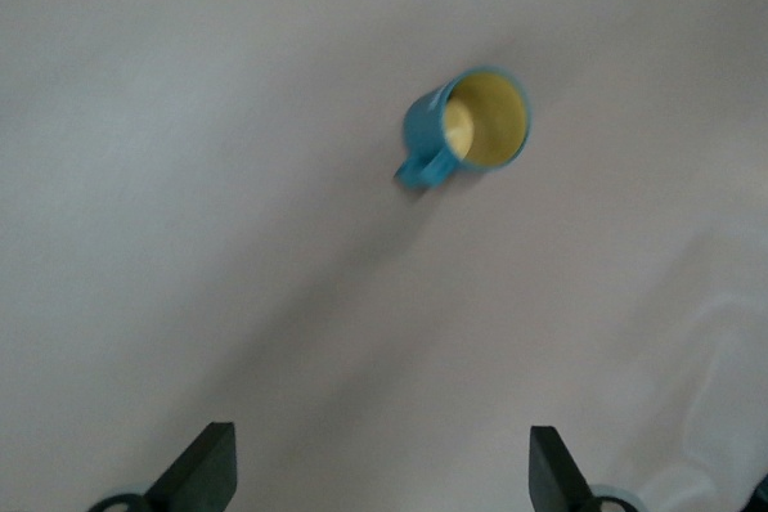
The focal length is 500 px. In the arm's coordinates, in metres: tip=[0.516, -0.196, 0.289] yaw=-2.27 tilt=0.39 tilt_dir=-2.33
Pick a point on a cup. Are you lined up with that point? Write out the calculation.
Cup: at (467, 128)
Going straight down, the gripper lands at: (277, 284)
Offset right in the picture ≈ 0.178 m
Offset up in the picture ≈ 0.138 m
Picture right, in the arm's axes = (cos(yaw), sin(yaw)) = (cos(-2.27), sin(-2.27)) = (-0.644, -0.765)
Picture up, in the arm's axes = (-sin(yaw), cos(yaw)) = (0.765, -0.644)
Move = offset right × picture right + offset up × picture up = 0.178 × (-0.644, -0.765) + 0.138 × (0.765, -0.644) = (-0.009, -0.225) m
New position = tip + move = (0.516, -0.196) + (-0.009, -0.225) = (0.507, -0.421) m
Length of the move = √((-0.009)² + (-0.225)²) = 0.225 m
Lined up (within 0.02 m)? 0.225 ≥ 0.02, so no
